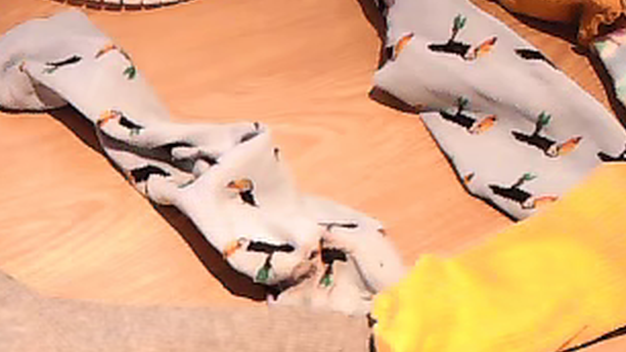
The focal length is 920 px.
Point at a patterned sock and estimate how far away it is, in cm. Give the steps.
Location: (518, 132)
Edge pixels: (422, 114), (510, 29)
Size in the image = sqrt((510 - 422)^2 + (114 - 29)^2) = 122 px
Physical size ≈ 6.0 cm
Distance from the camera = focal length * physical size / size in the image = 920 * 6.0 / 122 = 45.2 cm
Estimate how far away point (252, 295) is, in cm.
41.3
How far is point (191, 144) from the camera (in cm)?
45.3
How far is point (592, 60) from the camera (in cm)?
52.1
